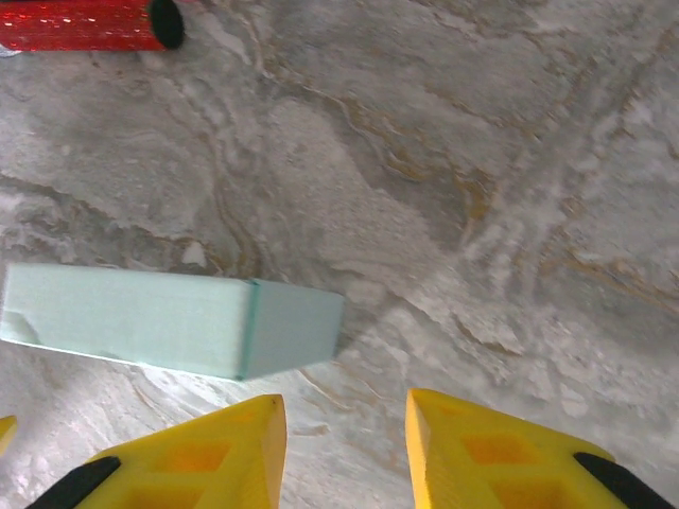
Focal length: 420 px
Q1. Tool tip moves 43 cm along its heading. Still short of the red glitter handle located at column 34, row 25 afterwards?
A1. no

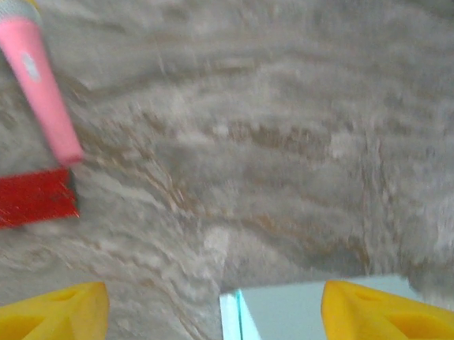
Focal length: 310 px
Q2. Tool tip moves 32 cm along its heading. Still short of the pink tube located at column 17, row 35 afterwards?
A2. no

